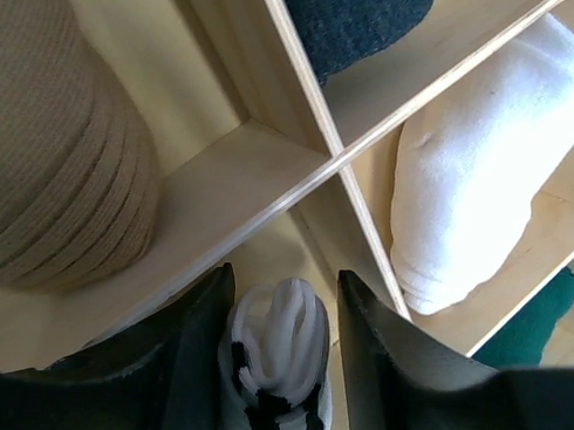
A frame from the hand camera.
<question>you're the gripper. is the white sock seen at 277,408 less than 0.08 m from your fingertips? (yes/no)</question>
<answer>Yes</answer>
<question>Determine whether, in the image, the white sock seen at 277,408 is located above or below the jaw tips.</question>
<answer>Below</answer>
